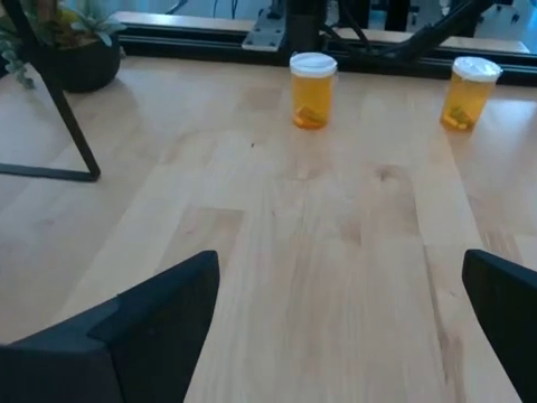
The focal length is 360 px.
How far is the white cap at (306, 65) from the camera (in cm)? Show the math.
Real span ≈ 4.4 cm
Edge pixels: (290, 65), (336, 65)
Span in pixels = 336 - 290 = 46 px
Distance = focal length * real span / span in pixels = 360 * 4.4 / 46 = 34.4 cm
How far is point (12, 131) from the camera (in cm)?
36.2
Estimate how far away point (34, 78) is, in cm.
43.6
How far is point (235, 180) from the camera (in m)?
0.32
